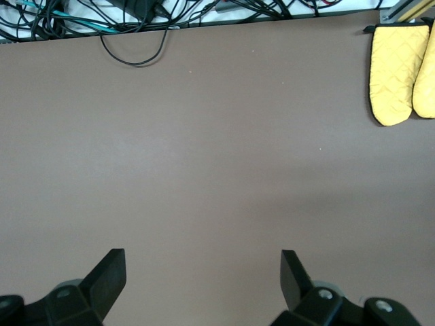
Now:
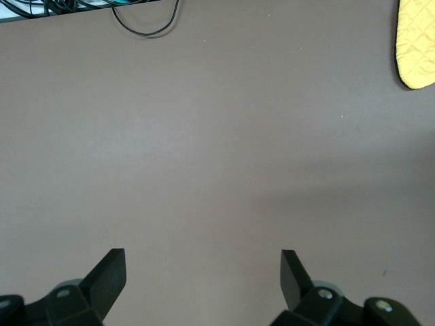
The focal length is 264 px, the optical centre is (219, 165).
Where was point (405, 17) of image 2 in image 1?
[377, 60]
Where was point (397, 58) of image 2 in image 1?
[371, 96]
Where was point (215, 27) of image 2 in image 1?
[201, 60]
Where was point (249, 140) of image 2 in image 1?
[231, 169]
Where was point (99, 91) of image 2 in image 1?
[84, 117]
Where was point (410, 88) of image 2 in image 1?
[383, 125]
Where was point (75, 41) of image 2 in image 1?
[61, 66]
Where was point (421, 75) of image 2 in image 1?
[392, 113]
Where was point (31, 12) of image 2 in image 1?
[17, 36]
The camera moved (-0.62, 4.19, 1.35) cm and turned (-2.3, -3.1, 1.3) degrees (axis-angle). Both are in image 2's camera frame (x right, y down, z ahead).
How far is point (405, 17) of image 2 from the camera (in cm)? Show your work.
In image 1: (377, 60)
Lens distortion: small
With the camera's turn undone = (377, 60) rotated by (2.3, 3.1, -1.3) degrees = (397, 40)
Parallax in y = 40 - 17 = 23 px
Pixels from centre = 40 - 165 = -125 px
Depth = (focal length * move down - pixels from centre * move ahead) / parallax = (264 * 4.19 - (-125) * 1.35) / 23 = (1106.16 - (-168.75)) / 23 = 1274.91 / 23 = 55.4 cm
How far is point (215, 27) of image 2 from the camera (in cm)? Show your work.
In image 1: (201, 60)
Lens distortion: small
With the camera's turn undone = (201, 60) rotated by (2.3, 3.1, -1.3) degrees = (213, 48)
Parallax in y = 48 - 27 = 21 px
Pixels from centre = 48 - 165 = -117 px
Depth = (focal length * move down - pixels from centre * move ahead) / parallax = (264 * 4.19 - (-117) * 1.35) / 21 = (1106.16 - (-157.95)) / 21 = 1264.11 / 21 = 60.2 cm
